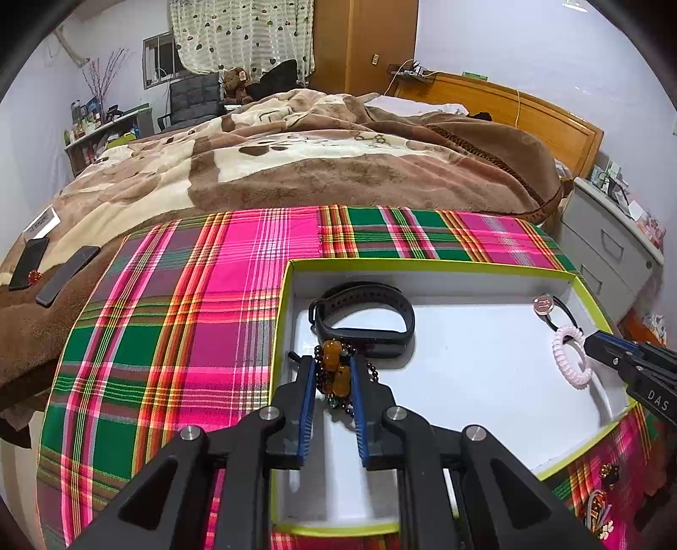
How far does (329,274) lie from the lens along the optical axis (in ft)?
0.570

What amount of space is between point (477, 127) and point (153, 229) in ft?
3.131

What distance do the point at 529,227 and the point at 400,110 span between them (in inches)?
48.69

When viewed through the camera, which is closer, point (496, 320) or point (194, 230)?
point (496, 320)

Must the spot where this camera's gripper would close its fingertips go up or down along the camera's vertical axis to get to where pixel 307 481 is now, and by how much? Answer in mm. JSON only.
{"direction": "down", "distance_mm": 58}

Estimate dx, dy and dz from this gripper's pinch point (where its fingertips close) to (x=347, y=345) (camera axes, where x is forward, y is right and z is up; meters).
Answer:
(0.013, 0.007, 0.007)

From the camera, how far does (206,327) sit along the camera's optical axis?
0.166m

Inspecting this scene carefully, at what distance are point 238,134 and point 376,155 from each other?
20.16 inches

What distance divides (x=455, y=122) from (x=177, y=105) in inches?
84.44

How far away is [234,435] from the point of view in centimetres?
6.8

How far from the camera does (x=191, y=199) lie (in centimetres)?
41.3

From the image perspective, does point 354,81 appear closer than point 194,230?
No

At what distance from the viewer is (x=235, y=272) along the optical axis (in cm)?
20.4

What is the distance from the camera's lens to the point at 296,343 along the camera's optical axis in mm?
160

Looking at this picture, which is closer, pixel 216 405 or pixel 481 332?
pixel 216 405

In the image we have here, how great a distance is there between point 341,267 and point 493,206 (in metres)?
0.511

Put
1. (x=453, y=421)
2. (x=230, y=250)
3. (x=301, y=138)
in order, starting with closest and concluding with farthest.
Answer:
1. (x=453, y=421)
2. (x=230, y=250)
3. (x=301, y=138)

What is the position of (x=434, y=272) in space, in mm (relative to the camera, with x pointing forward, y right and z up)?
(179, 72, 17)

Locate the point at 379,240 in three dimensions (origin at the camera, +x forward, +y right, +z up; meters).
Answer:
(0.243, 0.042, 0.053)

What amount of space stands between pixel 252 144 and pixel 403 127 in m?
0.568

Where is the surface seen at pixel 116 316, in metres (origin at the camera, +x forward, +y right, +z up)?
(0.163, -0.186, -0.017)

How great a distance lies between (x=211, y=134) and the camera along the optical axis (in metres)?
0.705

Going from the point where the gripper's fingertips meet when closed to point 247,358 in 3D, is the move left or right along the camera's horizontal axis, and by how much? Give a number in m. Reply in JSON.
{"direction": "left", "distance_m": 0.055}

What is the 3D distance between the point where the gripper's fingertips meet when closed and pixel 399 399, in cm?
4.5

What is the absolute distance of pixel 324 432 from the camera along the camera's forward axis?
12.4cm

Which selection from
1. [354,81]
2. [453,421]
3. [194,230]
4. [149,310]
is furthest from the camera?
[354,81]

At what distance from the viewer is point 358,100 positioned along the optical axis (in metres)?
0.994
